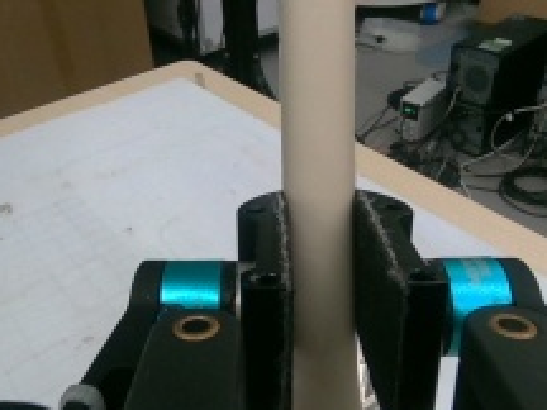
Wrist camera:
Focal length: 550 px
1. Depth-wise, which is further back, the spot at pixel (21, 13) or the spot at pixel (421, 208)?
The spot at pixel (21, 13).
2. At what distance from the camera does the spot at pixel (24, 261) appear, in centimeters?
52.9 centimeters.
3. I'd like to know how much farther the spot at pixel (138, 34) is than the spot at pixel (145, 193) from where the camera is. Answer in centimeters.
158.3 centimeters.
